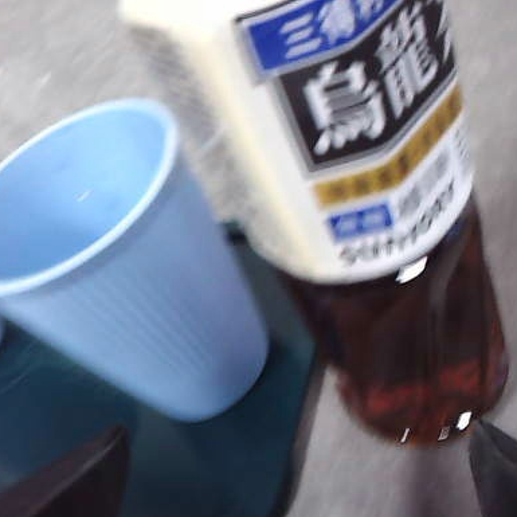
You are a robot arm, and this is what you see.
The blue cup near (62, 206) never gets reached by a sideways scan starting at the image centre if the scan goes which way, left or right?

Right.

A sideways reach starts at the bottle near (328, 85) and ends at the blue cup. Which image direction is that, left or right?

Left.

